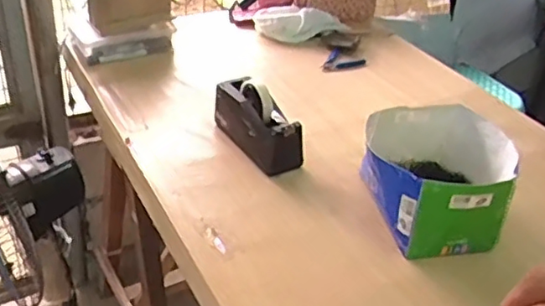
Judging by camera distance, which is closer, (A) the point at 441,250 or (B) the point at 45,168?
(A) the point at 441,250

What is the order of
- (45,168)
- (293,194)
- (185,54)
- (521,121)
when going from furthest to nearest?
(185,54) > (521,121) > (45,168) > (293,194)

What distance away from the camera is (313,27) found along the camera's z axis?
1.653 metres

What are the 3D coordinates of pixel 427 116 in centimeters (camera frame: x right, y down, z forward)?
(28.2, -6.6, 107.3)

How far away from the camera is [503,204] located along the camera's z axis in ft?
2.989

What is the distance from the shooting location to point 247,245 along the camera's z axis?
0.930m

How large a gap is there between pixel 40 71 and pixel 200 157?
0.672 metres

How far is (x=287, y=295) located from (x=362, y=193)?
28.0cm

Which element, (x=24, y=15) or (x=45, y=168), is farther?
(x=24, y=15)

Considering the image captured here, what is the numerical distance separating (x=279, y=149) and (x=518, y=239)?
0.446m

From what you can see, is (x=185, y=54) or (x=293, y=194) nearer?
(x=293, y=194)

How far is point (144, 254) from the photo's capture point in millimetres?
1503

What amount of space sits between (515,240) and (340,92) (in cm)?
53.7

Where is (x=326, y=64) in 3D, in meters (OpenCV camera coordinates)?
(0.141, -0.231, 1.524)

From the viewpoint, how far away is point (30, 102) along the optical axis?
5.153 feet

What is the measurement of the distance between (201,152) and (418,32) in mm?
1363

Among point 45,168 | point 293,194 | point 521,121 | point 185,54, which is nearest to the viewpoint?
point 293,194

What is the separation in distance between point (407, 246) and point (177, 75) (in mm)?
736

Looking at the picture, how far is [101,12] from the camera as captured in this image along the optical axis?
143.1cm

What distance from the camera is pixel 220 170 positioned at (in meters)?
1.084

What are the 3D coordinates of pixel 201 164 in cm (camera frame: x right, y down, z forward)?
(-13.3, 2.1, 109.7)

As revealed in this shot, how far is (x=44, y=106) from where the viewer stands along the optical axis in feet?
5.189

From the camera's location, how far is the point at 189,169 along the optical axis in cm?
108.0
